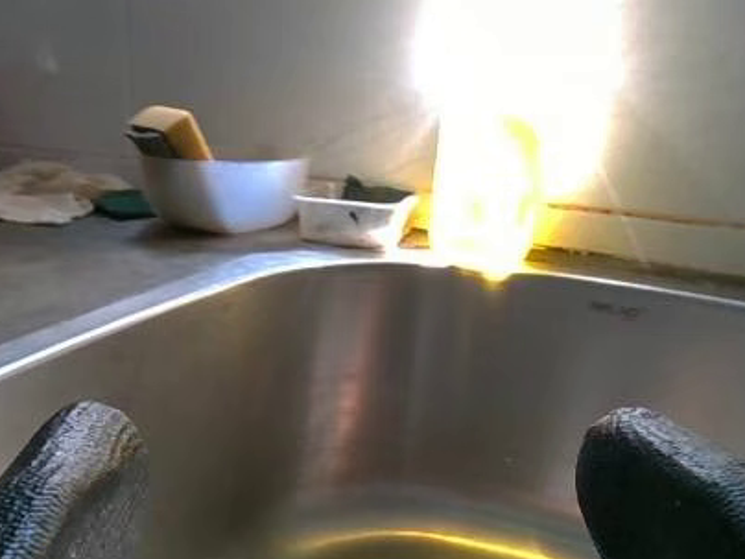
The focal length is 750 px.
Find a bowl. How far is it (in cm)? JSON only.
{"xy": [216, 196], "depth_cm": 53.5}
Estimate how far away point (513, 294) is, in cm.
50.3
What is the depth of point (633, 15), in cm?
47.0
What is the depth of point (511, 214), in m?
0.502
